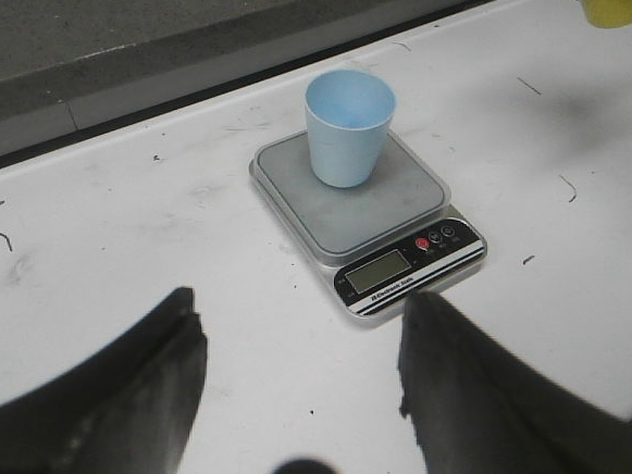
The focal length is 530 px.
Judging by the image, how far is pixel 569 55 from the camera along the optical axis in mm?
686

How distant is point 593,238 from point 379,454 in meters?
0.29

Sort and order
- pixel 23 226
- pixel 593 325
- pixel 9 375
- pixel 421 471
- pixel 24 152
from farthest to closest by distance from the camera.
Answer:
pixel 24 152, pixel 23 226, pixel 593 325, pixel 9 375, pixel 421 471

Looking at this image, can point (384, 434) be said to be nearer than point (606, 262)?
Yes

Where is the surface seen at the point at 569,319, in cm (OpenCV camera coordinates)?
(21.0, 6.7, 45.3)

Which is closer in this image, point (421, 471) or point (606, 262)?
point (421, 471)

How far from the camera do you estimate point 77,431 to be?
6.8cm

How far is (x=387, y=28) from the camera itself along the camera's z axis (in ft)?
2.29

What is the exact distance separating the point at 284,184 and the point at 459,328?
0.39m

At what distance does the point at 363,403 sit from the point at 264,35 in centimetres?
39.6

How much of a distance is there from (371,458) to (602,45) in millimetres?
620

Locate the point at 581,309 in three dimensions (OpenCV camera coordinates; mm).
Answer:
(223, 60, 459)

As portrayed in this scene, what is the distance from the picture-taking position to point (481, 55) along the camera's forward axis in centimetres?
67.8

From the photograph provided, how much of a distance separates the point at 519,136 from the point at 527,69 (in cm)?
13.2

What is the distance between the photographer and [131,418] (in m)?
0.08

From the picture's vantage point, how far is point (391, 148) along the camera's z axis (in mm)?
514

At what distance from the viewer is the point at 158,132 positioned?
56.5cm

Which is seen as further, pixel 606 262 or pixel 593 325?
pixel 606 262

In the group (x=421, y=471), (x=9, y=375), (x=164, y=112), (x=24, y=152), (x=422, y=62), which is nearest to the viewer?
(x=421, y=471)

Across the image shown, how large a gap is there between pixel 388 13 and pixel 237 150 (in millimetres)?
289

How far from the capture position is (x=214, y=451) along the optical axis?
378 millimetres

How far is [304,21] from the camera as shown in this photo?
1.944 ft

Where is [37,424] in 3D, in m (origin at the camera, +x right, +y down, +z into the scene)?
(-0.035, 0.023, 0.069)
